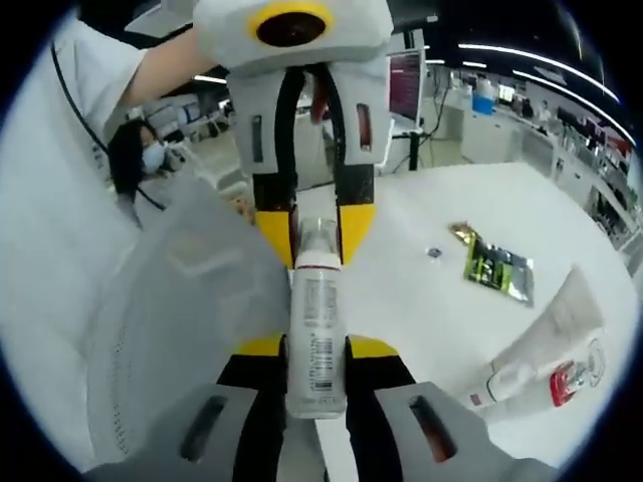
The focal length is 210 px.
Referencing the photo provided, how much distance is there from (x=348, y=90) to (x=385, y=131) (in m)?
0.029

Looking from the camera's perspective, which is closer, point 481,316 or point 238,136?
point 238,136

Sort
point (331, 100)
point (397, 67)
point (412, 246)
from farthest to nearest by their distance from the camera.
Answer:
point (397, 67), point (412, 246), point (331, 100)

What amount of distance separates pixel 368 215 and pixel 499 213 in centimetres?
51.0

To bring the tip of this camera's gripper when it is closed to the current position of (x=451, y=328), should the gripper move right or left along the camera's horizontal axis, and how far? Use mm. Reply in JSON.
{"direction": "right", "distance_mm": 173}

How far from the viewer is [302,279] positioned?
0.388ft

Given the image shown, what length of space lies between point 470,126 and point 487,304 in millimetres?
2838

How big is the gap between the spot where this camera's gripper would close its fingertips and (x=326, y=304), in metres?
0.032

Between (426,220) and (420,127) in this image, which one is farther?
(420,127)

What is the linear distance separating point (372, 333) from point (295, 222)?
0.662 ft

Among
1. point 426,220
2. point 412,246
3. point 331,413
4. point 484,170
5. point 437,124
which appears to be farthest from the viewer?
point 437,124

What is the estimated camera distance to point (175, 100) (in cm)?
326.8

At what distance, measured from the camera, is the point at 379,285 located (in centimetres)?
31.2

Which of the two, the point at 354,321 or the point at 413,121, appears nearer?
the point at 354,321

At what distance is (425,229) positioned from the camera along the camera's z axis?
0.389 metres

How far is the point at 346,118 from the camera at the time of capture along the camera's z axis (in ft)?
0.320

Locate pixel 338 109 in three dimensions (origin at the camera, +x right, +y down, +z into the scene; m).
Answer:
(0.011, -0.071, 0.098)

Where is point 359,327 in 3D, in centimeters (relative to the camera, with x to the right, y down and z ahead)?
(5.6, 11.5, 26.7)

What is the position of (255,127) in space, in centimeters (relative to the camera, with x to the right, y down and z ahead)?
(-3.4, -6.3, 10.1)

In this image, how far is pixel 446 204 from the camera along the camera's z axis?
440 millimetres

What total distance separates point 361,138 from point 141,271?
228 mm

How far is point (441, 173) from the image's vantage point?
22.13 inches

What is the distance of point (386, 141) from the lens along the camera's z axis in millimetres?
102

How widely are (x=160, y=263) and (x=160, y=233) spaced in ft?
0.123

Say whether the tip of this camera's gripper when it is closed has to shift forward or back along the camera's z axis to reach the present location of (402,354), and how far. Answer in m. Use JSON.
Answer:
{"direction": "forward", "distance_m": 0.099}

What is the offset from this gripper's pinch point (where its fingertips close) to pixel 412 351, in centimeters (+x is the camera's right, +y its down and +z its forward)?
(10.9, 8.4, 9.8)

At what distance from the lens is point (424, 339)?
9.20 inches
